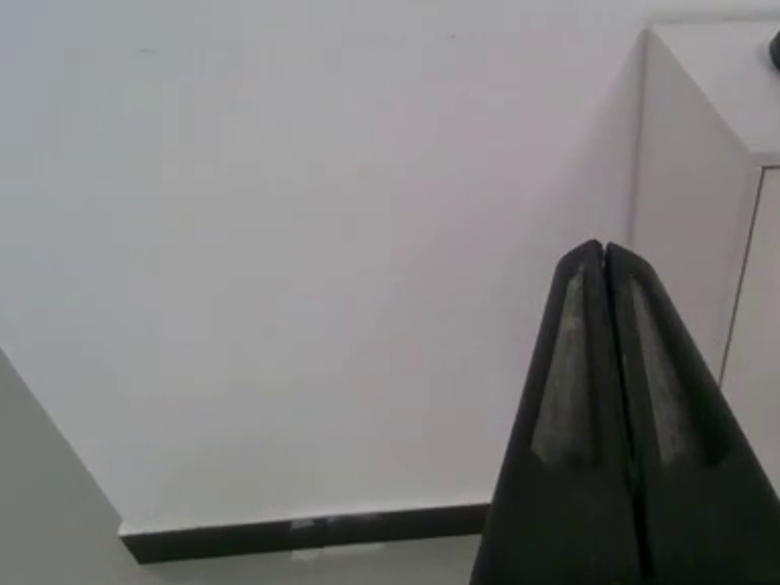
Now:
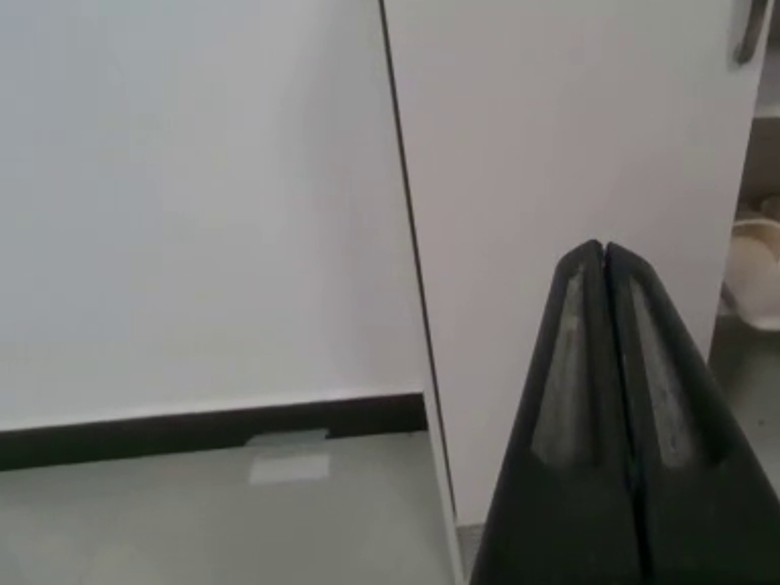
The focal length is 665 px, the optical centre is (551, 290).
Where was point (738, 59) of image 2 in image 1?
out of view
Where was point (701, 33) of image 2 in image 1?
out of view
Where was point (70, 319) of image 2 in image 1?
[287, 439]
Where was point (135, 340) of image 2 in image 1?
[340, 454]
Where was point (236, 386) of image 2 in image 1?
[422, 490]
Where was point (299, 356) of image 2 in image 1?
[483, 466]
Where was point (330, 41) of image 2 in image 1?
[568, 219]
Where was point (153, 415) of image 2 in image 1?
[343, 513]
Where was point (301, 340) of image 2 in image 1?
[488, 453]
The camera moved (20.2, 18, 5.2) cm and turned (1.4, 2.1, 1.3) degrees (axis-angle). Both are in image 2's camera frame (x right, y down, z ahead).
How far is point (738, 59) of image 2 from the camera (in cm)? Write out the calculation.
Match in image 1: out of view, so can't triangulate
Estimated depth ≈ 43.2 cm
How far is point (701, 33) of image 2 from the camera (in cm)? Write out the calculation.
Match in image 1: out of view, so can't triangulate
Estimated depth ≈ 42.1 cm
